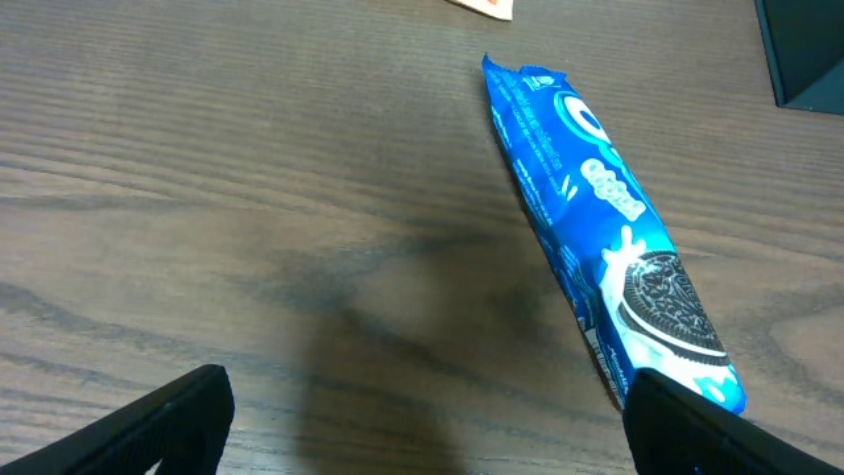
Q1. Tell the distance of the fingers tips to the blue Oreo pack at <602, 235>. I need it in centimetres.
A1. 10.9

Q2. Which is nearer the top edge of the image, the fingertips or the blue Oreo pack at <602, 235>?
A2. the blue Oreo pack at <602, 235>

